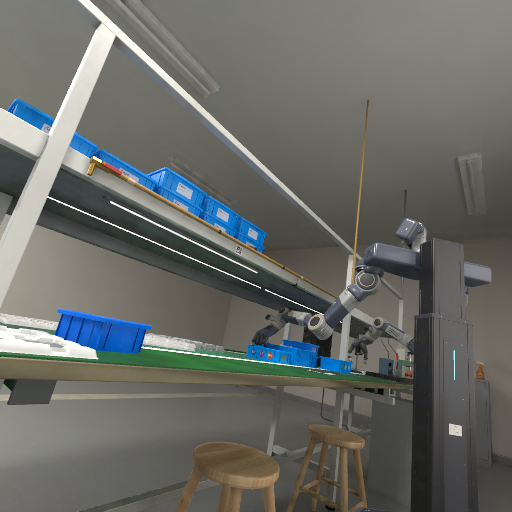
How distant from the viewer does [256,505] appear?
1.597 meters

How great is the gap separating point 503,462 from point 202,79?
524.1cm

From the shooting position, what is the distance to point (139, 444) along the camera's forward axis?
2.111m

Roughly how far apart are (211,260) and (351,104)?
6.750 ft

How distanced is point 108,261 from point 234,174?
2.580m

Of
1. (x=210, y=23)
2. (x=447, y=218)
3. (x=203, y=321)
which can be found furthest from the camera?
(x=203, y=321)

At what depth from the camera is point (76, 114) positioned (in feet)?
2.388

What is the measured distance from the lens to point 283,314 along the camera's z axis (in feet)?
5.280

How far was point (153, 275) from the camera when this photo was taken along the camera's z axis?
544.9 cm

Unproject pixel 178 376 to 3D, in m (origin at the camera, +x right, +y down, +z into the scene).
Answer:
(-0.143, 0.223, 0.547)

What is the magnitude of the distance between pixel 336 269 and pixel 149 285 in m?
3.481

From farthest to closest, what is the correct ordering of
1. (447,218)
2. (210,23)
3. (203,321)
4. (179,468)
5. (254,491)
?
(203,321)
(447,218)
(210,23)
(179,468)
(254,491)

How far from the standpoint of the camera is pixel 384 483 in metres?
2.032

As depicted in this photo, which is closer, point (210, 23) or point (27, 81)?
point (210, 23)

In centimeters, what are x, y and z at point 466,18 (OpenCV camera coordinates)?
(127.2, -143.6, 179.1)

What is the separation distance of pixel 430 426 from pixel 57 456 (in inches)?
77.85

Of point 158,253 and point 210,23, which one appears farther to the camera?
point 210,23

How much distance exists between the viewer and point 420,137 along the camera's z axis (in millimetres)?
2749

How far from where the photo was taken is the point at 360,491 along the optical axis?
151.0cm

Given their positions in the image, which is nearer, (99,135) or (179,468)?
(179,468)

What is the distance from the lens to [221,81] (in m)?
2.549

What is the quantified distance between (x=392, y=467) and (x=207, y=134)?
133.00 inches

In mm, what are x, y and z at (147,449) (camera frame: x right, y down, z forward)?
(-752, 1340, 2052)
